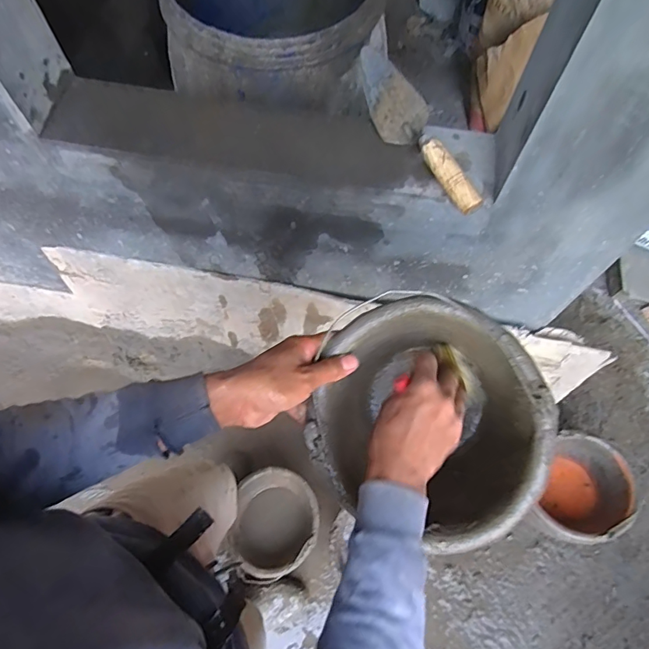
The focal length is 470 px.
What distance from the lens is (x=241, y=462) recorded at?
1492 mm

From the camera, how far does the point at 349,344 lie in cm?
50.1

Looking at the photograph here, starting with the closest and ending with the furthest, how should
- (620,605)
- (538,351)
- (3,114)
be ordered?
(3,114), (538,351), (620,605)

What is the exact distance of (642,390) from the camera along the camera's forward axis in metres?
1.50

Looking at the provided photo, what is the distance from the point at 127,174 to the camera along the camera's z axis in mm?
768

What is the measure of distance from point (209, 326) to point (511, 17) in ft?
5.12

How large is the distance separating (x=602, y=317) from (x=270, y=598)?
55.22 inches

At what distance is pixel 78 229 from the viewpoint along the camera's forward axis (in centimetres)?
95.0

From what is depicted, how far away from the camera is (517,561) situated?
132.1 centimetres

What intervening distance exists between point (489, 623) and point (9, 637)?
1.36 m

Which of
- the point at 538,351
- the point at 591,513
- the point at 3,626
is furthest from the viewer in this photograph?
the point at 591,513

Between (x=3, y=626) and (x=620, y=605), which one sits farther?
(x=620, y=605)

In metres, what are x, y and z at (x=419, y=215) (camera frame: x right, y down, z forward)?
(0.148, -0.170, 0.728)

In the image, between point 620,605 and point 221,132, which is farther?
point 620,605

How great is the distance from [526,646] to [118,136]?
59.78 inches

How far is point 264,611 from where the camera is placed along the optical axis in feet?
4.06

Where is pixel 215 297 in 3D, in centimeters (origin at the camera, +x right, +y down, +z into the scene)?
(-25.3, -6.2, 108.8)

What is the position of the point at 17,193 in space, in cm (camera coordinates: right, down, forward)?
(-57.5, -24.6, 87.5)

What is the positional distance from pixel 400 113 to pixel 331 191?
16.8 cm

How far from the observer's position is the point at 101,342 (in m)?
1.47

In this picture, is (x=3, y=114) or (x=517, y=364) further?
(x=3, y=114)

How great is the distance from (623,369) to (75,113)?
164.2cm

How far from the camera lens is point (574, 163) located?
58.8 centimetres
